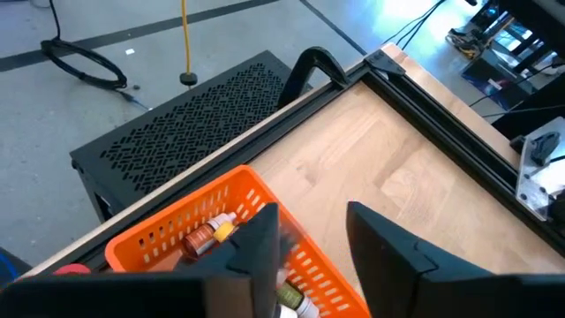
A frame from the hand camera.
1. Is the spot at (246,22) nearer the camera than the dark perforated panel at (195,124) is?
No
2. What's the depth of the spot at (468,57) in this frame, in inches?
Maybe 115.0 in.
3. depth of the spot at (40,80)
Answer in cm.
Looks like 114.1 cm.
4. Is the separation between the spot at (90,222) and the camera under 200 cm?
Yes
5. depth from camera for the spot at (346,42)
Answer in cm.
217.4 cm from the camera.
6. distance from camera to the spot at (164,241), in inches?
About 8.2 in.
